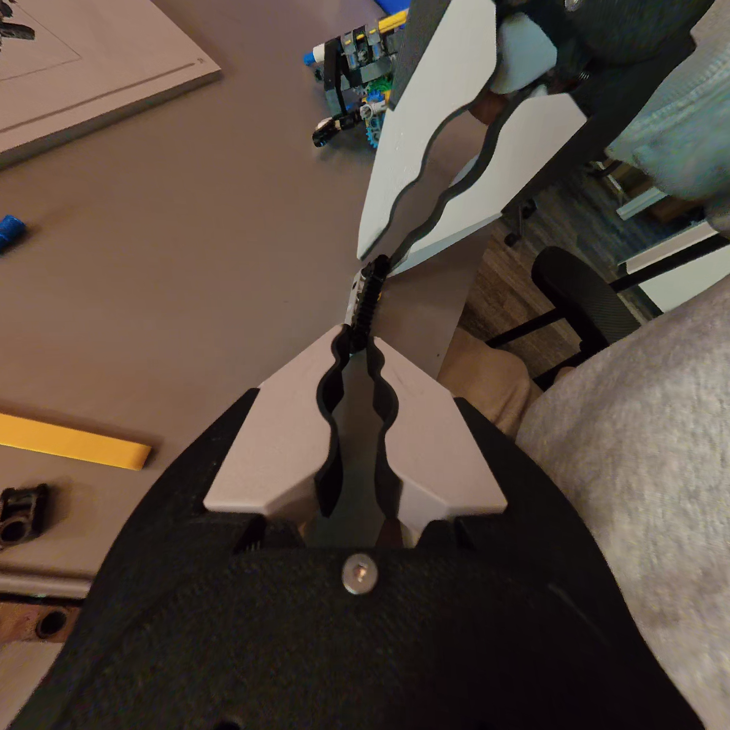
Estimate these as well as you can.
Input: How far from the camera would you say the spot at <171, 430> is? Round it.
Output: 11 centimetres
Input: Is the spot at <249, 26> nearer than 41 centimetres to the camera or not? Write 1 for yes and 0 for no.
Output: 1
Input: Which one is closer to the lens, the spot at <68, 135> or the spot at <244, 122>, in this image?
Output: The spot at <68, 135>
Input: depth of the spot at <471, 254>
Round it.
Output: 25 centimetres
Input: nearer the camera? the spot at <185, 666> or the spot at <341, 428>
Output: The spot at <185, 666>
Input: Using depth, how far is the spot at <171, 430> from the spot at <68, 135>? Round it.
Output: 13 centimetres
Input: How far off is the spot at <471, 254> from the spot at <185, 666>? Round it.
Output: 27 centimetres
